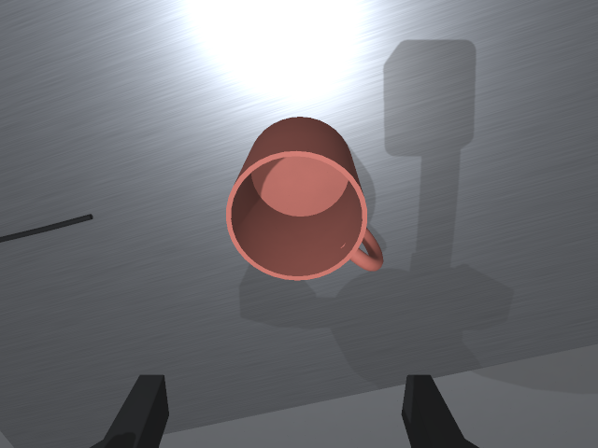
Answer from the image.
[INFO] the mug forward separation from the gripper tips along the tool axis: 0.229 m
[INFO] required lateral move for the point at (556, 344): Right
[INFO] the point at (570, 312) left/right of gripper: Right
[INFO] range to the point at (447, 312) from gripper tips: 0.301 m
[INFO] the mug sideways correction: Right by 0.010 m
